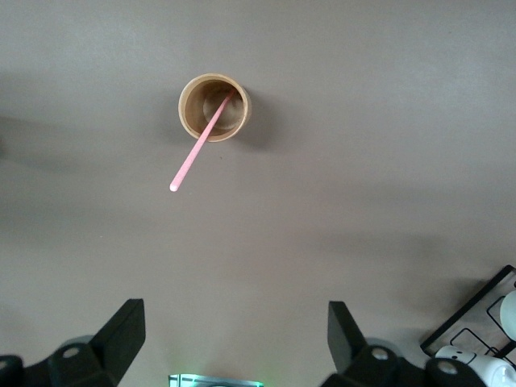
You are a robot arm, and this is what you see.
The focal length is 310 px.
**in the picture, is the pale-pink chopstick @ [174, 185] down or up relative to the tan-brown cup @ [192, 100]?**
down

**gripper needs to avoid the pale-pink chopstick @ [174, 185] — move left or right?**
right

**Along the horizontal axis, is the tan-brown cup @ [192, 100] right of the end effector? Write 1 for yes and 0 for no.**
0

